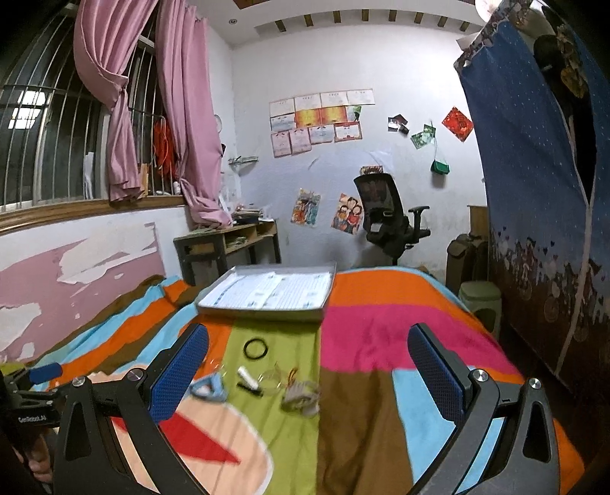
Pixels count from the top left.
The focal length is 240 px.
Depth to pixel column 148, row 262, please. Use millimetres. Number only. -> 1172
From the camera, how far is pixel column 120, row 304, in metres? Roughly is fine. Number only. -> 0.86
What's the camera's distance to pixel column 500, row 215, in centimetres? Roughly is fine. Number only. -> 86
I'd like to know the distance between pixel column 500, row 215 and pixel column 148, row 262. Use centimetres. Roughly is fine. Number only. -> 196
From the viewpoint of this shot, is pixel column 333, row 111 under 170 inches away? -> yes
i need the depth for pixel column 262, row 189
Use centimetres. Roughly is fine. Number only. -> 249
